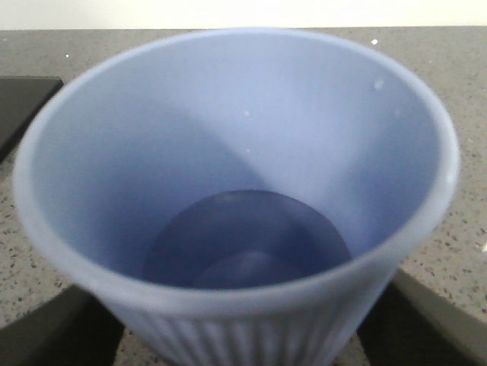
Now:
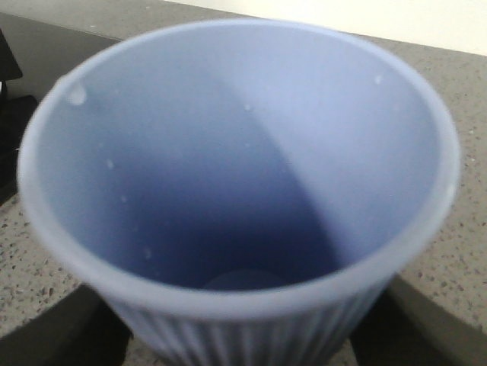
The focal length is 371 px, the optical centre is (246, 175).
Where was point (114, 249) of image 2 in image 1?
[107, 240]
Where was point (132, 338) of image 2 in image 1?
on the gripper
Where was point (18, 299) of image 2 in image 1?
out of view
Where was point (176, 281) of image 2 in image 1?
on the gripper
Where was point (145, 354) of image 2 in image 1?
on the gripper
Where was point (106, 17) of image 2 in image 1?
out of view
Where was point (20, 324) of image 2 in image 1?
out of view
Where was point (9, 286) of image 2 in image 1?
out of view
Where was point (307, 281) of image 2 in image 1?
on the gripper
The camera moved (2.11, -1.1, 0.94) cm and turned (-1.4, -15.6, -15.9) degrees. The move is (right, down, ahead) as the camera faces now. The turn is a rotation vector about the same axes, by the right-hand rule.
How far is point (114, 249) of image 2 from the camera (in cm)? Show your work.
Same point in image 1: (107, 240)
Lens distortion: small
Without the rotation = (107, 240) rotated by (1.4, 15.6, 15.9) degrees = (203, 202)
Shift in x = 203 - 114 = 89 px
Pixels from centre = 203 - 246 = -43 px
Depth = (focal length * move right - pixels from centre * move ahead) / shift = (371 * 2.11 - (-43) * 0.94) / 89 = (782.81 - (-40.42)) / 89 = 823.23 / 89 = 9.2 cm
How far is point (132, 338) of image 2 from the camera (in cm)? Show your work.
Same point in image 1: it moves with the camera, so can't triangulate
Estimated depth ~ 6.9 cm
